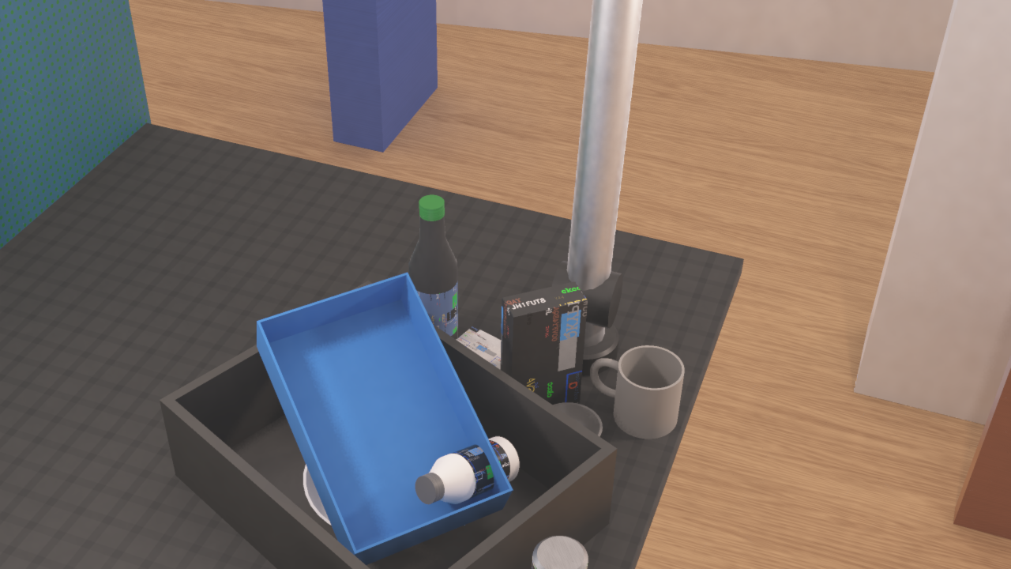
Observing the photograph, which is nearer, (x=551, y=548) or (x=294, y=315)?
(x=551, y=548)

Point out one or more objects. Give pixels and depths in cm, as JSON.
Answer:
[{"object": "bottle", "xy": [435, 267], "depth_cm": 149.5}]

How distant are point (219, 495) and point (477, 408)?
309 mm

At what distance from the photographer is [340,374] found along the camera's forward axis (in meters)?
1.365

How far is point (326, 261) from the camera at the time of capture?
1749 millimetres

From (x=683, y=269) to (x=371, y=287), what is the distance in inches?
21.95

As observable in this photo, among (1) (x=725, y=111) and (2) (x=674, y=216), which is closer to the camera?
(2) (x=674, y=216)

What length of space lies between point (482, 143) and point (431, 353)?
2.408 metres

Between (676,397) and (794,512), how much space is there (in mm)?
1271

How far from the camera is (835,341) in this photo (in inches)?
120.14

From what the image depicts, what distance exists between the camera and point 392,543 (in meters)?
1.242

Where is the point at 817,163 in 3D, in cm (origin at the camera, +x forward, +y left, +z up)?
(368.0, -92.4, 35.7)

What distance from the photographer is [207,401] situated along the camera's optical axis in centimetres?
139.4

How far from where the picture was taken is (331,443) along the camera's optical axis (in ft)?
4.344

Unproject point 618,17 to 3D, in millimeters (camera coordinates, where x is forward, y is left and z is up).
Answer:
(1324, -121, 285)

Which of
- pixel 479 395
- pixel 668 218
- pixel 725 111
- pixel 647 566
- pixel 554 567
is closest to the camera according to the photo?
pixel 554 567

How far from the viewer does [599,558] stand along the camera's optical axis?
4.419 feet

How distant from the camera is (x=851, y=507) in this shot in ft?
8.635
